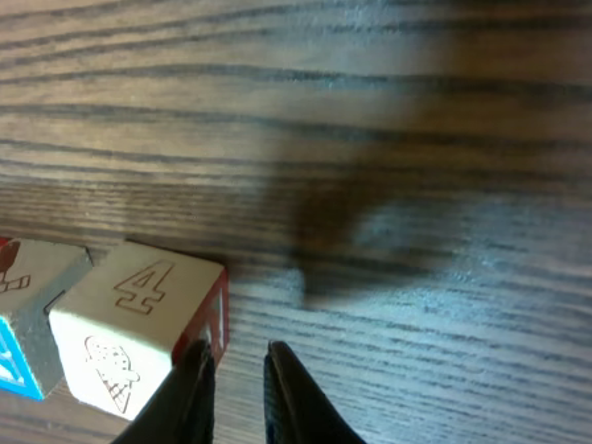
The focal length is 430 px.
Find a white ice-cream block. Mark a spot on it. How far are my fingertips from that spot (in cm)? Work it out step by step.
Where the fingertips would meet: pixel (235, 364), depth ≈ 9.5 cm
White ice-cream block: pixel (148, 303), depth ≈ 9.5 cm
Ahead = object depth − fingertip depth = 9.5 − 9.5 = 0.0 cm
Right of the fingertips ≈ -1.9 cm
Down from the fingertips ≈ -1.3 cm
Straight-line distance = √(ahead² + right² + down²) = √(0.0² + (-1.9)² + (-1.3)²) = 2.3 cm
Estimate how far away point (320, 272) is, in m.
0.098
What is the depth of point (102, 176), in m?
0.108
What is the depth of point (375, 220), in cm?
8.7
